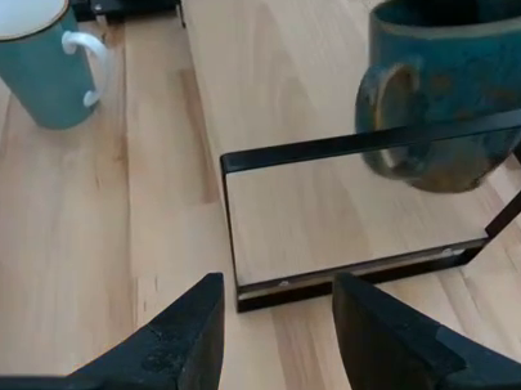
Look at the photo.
Question: If the arm slides the dark mottled mug at (x=466, y=71) to the left in the image, does that move it toward or away from the dark teal mug at (x=19, y=18)? Answer in JSON.
Answer: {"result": "toward"}

Question: A robot must reject the incorrect claim about distance to the camera. Which does it reject: the dark teal mug at (x=19, y=18) is nearer or the dark mottled mug at (x=466, y=71) is nearer? Answer in JSON.
Answer: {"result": "the dark teal mug is nearer"}

Question: If this photo were rotated 90 degrees counterclockwise, would the dark teal mug at (x=19, y=18) be below or above the dark mottled mug at (x=466, y=71)? Answer in JSON.
Answer: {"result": "below"}

Question: If this scene were split into depth-ordered layers for compositing, would the layer for the dark mottled mug at (x=466, y=71) sit above the layer for the dark teal mug at (x=19, y=18)? Answer in JSON.
Answer: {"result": "yes"}

